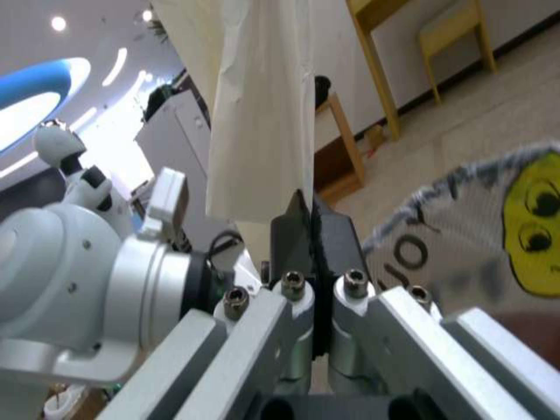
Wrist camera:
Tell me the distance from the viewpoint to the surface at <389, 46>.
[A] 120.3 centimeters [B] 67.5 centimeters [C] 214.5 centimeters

[C] 214.5 centimeters

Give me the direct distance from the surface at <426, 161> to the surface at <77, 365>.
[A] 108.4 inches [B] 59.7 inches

[B] 59.7 inches

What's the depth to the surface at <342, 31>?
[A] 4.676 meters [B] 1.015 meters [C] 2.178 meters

[C] 2.178 meters

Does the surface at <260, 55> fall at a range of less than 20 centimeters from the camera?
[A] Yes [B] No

[A] Yes

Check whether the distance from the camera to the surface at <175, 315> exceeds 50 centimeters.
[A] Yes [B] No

[B] No

